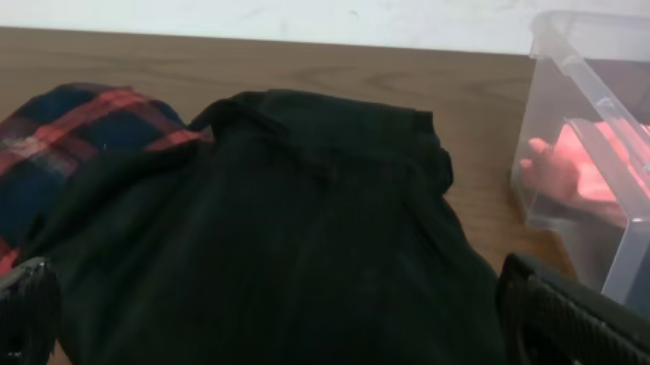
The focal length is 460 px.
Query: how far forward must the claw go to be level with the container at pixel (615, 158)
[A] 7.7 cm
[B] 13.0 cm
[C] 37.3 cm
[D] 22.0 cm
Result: B
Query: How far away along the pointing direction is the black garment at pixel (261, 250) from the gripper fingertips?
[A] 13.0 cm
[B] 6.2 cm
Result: A
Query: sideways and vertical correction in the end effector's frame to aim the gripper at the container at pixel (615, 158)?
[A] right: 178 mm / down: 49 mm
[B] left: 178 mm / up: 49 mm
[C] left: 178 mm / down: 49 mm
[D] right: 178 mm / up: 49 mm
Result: A
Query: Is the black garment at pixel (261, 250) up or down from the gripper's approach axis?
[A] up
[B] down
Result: B
